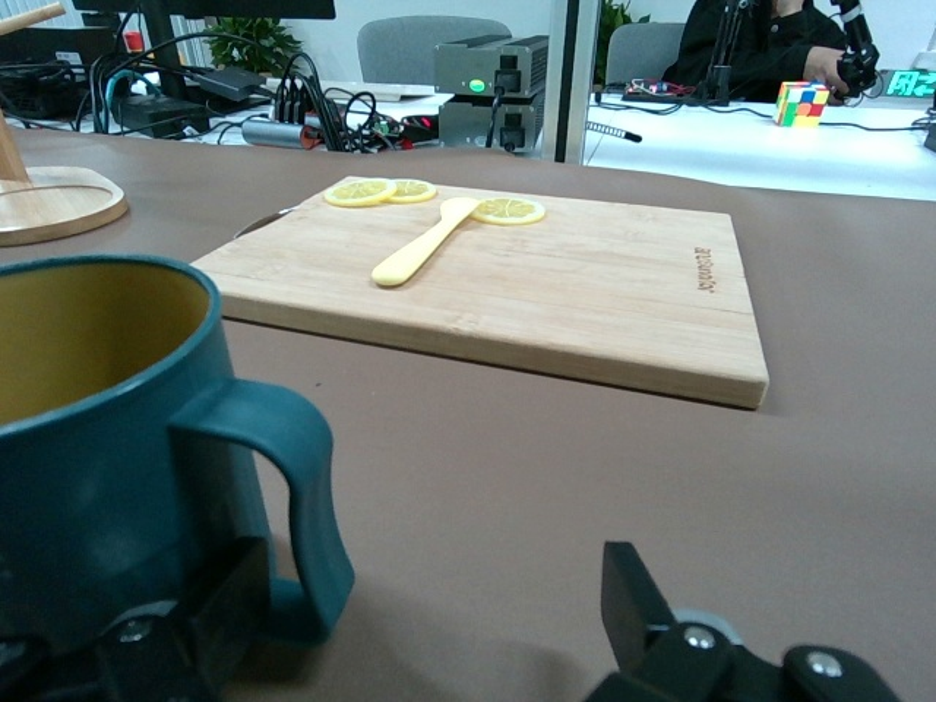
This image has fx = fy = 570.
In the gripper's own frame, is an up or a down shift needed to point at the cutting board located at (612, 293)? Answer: up
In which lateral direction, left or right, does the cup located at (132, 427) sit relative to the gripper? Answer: left
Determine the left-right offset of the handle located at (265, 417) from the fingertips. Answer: left by 0.032m
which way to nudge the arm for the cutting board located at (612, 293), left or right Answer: right
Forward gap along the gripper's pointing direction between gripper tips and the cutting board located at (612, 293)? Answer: 0.166m
